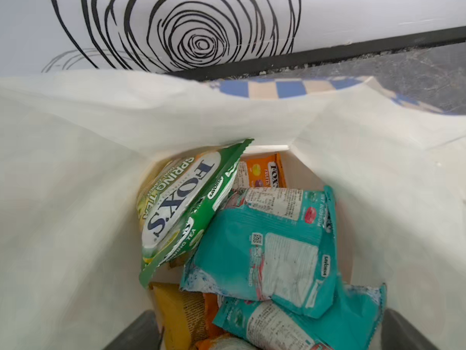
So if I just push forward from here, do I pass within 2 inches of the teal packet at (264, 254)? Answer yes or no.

No.

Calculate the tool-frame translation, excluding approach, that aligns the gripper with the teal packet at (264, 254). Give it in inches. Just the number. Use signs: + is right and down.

[-0.2, 3.7]

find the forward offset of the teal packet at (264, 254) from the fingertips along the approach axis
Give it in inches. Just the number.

5.3

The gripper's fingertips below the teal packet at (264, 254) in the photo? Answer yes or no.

Yes.

